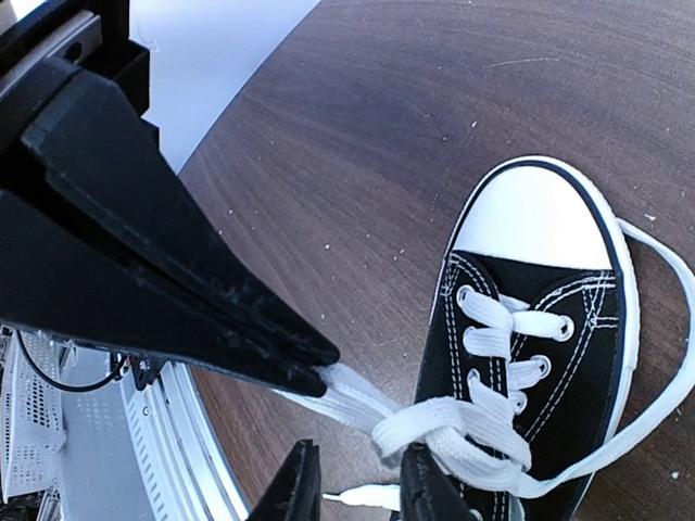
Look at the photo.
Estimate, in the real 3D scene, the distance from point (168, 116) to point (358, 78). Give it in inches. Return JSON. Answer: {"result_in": 12.4}
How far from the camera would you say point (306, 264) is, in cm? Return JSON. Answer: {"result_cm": 25.5}
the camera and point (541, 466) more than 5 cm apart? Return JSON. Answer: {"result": true}
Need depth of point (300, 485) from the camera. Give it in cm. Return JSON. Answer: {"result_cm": 6.9}
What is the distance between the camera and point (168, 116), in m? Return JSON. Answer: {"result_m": 0.458}
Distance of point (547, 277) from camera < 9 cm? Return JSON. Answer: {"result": false}
